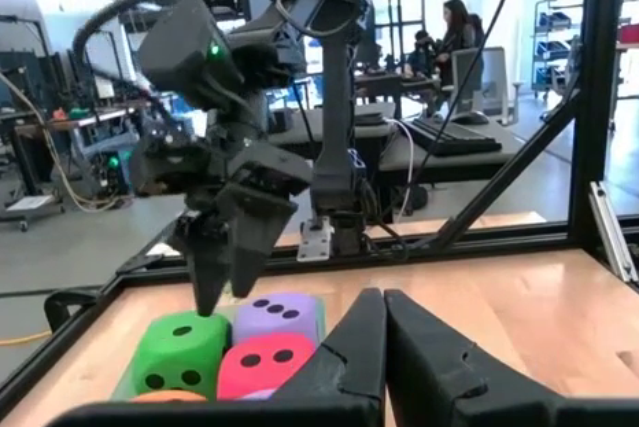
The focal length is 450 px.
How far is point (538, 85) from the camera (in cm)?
485.4
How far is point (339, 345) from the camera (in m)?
0.076
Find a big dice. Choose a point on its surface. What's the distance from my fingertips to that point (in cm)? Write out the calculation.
Where the fingertips would meet: at (382, 305), depth ≈ 11.0 cm
Big dice: at (284, 312), depth ≈ 43.6 cm
Ahead = object depth - fingertip depth = 43.6 - 11.0 = 32.6 cm
Right of the fingertips ≈ -6.5 cm
Down from the fingertips ≈ 6.4 cm
Total distance = √(ahead² + right² + down²) = √(32.6² + (-6.5)² + 6.4²) = 33.9 cm
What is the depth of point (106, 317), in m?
0.622
